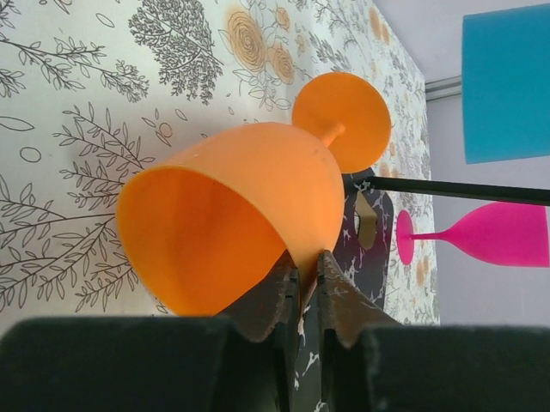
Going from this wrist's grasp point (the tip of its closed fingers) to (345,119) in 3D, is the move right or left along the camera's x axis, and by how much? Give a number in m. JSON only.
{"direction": "right", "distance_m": 0.031}

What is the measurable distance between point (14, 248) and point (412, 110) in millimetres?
577

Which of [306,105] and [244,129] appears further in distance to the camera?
[306,105]

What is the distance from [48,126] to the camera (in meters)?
0.147

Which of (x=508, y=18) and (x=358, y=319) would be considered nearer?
(x=358, y=319)

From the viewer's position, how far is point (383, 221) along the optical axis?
37.4 centimetres

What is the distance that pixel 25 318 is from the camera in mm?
135

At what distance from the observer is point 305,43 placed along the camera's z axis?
0.313 m

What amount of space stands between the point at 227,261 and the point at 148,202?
0.047 meters

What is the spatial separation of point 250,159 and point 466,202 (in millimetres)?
656

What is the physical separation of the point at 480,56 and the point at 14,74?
19.9cm

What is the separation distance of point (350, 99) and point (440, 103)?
0.584m

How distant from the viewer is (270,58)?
0.269 meters

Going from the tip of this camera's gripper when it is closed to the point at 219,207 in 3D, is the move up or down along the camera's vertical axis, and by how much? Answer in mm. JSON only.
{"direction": "up", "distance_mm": 20}

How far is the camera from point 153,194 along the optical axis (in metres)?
0.159

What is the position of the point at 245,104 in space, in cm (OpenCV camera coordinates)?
(-1.9, -6.6, 24.2)

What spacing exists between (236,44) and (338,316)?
0.686 feet

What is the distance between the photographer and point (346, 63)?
38.3cm

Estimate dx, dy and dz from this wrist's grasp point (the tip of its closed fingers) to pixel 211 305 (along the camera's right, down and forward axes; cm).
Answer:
(-4.1, 2.5, 2.0)

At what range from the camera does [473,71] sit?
17.5 cm

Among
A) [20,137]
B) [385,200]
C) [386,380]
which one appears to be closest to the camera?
[386,380]

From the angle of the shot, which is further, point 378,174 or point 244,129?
point 378,174

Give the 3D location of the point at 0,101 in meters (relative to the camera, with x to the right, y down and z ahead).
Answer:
(-0.094, -0.036, 0.136)

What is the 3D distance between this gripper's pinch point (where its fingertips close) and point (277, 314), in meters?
0.068

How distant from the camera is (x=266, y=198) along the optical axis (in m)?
0.124

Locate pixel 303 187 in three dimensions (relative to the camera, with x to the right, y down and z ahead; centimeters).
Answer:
(1.1, -0.7, 14.3)

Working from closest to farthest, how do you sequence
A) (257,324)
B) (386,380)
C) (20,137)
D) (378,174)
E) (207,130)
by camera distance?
(386,380) < (257,324) < (20,137) < (207,130) < (378,174)
